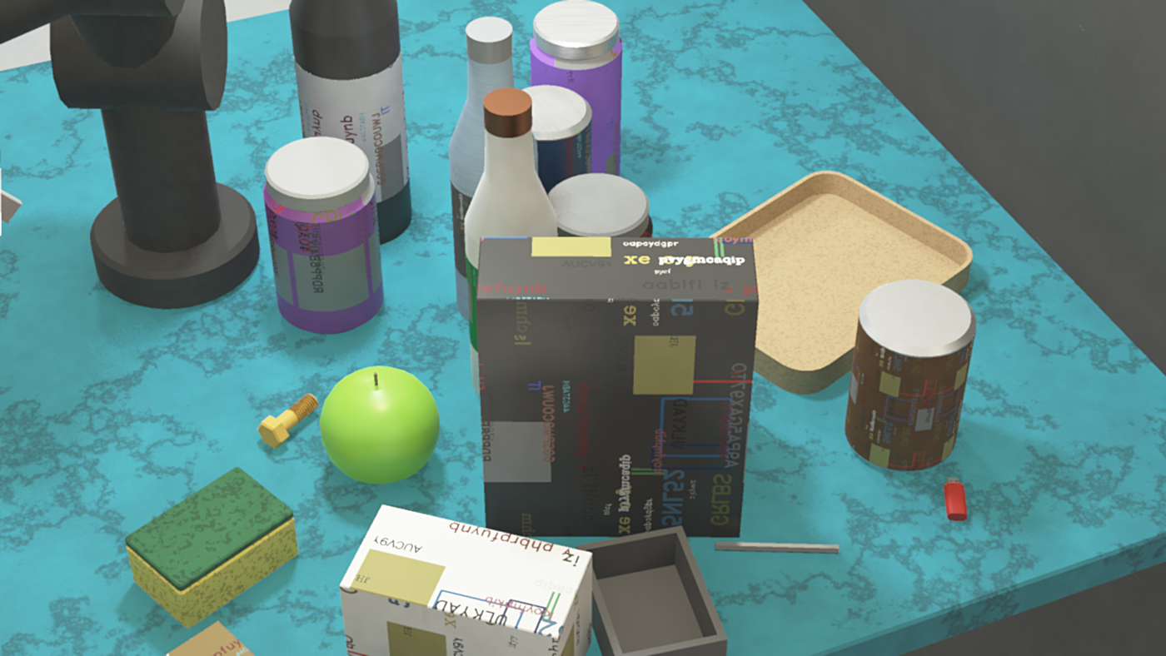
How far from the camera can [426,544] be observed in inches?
44.09

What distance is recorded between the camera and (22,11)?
116.3cm

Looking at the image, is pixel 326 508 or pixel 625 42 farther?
pixel 625 42

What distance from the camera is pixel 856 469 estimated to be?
1.280 meters

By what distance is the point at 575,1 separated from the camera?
144.9cm

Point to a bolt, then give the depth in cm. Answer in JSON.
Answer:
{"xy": [286, 421], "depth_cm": 129.2}

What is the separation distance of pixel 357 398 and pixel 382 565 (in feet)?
0.505

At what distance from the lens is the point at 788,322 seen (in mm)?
1386

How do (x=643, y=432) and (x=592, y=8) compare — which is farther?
(x=592, y=8)

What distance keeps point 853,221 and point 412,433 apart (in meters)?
0.424

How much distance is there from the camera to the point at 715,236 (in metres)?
1.429

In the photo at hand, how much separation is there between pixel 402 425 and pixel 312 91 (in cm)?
28.1

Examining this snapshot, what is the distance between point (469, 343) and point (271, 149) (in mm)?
287

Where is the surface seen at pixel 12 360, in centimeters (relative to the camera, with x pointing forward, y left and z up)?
(135.8, 39.9, -2.2)

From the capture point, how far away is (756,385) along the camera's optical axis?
4.400 ft

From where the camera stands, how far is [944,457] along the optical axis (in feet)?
4.190

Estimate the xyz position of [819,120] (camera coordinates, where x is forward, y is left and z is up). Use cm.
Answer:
(158.1, -19.2, 16.9)
